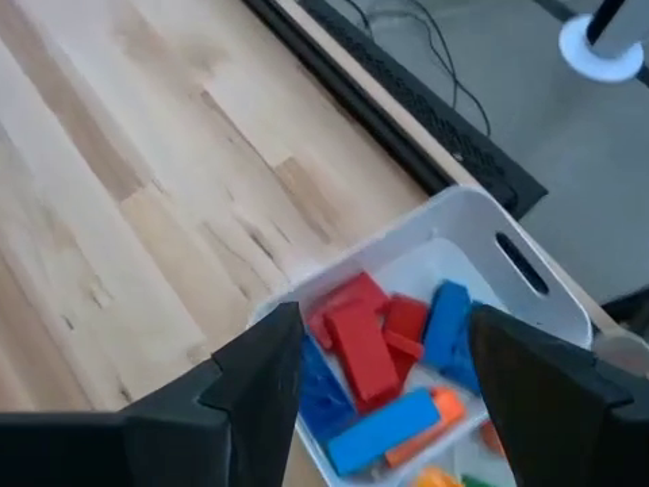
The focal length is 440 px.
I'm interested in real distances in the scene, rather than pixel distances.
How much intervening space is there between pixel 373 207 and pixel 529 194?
41.8 centimetres

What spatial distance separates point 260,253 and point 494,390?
1.005 ft

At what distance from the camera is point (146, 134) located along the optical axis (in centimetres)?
42.5

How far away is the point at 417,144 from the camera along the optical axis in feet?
1.297

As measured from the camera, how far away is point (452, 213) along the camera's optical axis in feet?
1.108

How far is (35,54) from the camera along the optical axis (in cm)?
46.0

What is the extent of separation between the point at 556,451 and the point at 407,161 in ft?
1.124

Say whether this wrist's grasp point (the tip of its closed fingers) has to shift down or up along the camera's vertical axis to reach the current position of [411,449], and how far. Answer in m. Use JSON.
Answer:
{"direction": "down", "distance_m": 0.118}

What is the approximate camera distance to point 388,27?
159.4cm

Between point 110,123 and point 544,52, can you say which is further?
point 544,52

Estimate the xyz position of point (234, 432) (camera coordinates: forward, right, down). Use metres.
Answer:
(0.062, -0.012, 0.026)

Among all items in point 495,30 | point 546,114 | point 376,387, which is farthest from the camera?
point 495,30

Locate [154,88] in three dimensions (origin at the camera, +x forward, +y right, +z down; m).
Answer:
(0.443, -0.167, -0.154)

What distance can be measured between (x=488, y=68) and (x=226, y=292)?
1.489 m

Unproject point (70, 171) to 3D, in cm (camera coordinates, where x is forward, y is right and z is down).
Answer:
(41.2, -23.1, -6.6)

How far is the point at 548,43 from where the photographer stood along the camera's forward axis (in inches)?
61.39

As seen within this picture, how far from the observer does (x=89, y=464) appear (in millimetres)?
36

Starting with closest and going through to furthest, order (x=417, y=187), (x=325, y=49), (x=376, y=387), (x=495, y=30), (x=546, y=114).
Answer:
(x=376, y=387) < (x=417, y=187) < (x=325, y=49) < (x=546, y=114) < (x=495, y=30)

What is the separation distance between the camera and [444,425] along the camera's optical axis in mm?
292

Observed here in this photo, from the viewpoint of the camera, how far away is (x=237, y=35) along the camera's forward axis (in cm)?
46.5

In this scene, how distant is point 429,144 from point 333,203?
0.106m

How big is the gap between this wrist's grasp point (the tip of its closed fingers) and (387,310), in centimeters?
23.3

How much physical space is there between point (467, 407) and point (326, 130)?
273 millimetres

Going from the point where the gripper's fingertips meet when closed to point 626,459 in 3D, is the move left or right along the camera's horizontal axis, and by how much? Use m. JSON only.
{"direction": "right", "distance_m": 0.022}

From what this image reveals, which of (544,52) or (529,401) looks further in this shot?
(544,52)

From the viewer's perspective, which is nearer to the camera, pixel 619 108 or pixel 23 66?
pixel 23 66

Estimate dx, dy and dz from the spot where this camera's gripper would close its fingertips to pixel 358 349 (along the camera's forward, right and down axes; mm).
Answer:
(181, 7, 51)
